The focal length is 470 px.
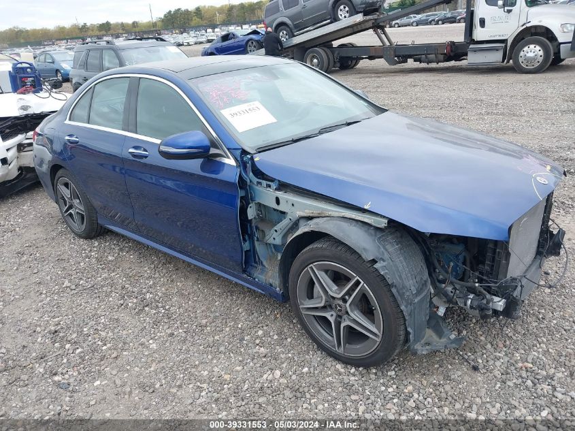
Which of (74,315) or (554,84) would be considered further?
(554,84)

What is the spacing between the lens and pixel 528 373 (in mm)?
2637

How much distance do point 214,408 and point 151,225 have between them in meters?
1.68

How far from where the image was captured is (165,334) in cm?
328

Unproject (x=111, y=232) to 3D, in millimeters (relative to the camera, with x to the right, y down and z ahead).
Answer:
(-1855, 179, 4965)

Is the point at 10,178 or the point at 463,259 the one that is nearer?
the point at 463,259

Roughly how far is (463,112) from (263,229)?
22.6ft

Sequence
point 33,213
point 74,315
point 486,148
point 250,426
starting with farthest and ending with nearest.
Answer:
point 33,213
point 74,315
point 486,148
point 250,426

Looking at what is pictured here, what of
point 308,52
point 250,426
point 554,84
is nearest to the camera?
point 250,426

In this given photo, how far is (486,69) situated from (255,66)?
12087 millimetres

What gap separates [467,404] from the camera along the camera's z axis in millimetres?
2471

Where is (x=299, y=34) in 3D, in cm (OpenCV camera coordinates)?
(41, -609, 1588)

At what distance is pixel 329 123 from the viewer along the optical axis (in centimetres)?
347

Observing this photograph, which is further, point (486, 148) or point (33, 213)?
point (33, 213)

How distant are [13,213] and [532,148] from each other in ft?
22.1

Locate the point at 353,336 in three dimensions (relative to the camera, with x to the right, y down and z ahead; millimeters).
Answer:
(392, 715, 2799)

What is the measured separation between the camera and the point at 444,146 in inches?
119

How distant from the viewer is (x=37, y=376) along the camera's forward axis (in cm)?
297

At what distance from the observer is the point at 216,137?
3.09 meters

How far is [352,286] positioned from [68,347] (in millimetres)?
2020

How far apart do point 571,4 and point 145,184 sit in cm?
1308

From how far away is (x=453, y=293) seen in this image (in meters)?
2.56

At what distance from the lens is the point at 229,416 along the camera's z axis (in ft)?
8.36
